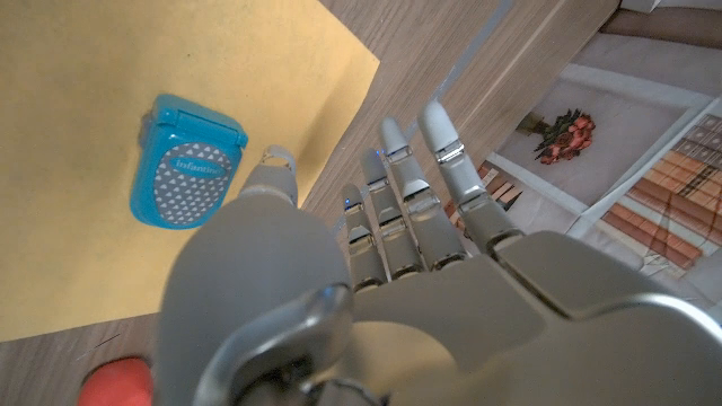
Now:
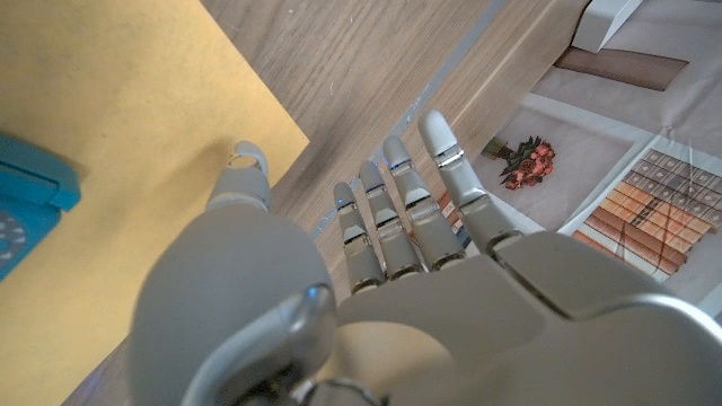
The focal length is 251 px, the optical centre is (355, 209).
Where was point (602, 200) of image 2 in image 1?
[647, 170]
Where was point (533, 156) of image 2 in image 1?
[571, 129]
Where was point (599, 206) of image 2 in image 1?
[643, 178]
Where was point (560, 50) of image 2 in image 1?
[605, 14]
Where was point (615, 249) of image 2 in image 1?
[659, 221]
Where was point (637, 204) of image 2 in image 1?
[688, 173]
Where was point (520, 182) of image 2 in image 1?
[556, 156]
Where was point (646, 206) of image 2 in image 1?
[698, 175]
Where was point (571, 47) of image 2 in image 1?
[620, 10]
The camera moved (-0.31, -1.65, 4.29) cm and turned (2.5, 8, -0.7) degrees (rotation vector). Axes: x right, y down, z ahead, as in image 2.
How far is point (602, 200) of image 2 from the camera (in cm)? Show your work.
Same point in image 1: (647, 170)
Lens distortion: small
With the camera's turn undone = (647, 170) rotated by (-2.5, -8, 0.7) degrees = (575, 188)
Parallax in x = 575 - 602 = -27 px
Pixels from centre = 575 - 355 = 220 px
Depth = (focal length * move right - pixels from centre * move ahead) / parallax = (251 * (-0.31) - 220 * 4.29) / (-27) = (-77.81 - 943.8) / (-27) = -1021.61 / (-27) = 37.8 cm
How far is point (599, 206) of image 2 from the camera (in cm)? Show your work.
Same point in image 1: (643, 178)
Lens distortion: small
With the camera's turn undone = (643, 178) rotated by (-2.5, -8, 0.7) degrees = (572, 195)
Parallax in x = 572 - 599 = -27 px
Pixels from centre = 572 - 355 = 217 px
Depth = (focal length * move right - pixels from centre * move ahead) / parallax = (251 * (-0.31) - 217 * 4.29) / (-27) = (-77.81 - 930.93) / (-27) = -1008.74 / (-27) = 37.4 cm
